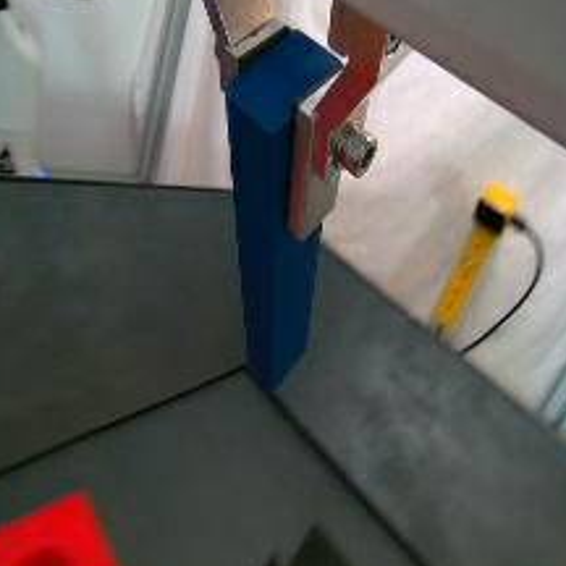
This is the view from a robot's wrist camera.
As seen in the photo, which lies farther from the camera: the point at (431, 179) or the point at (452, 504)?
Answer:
The point at (431, 179)
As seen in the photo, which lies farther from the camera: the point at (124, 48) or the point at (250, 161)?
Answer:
The point at (124, 48)
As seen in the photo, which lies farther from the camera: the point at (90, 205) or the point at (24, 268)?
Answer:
The point at (90, 205)
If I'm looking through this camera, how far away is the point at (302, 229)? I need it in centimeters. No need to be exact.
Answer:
Approx. 13cm
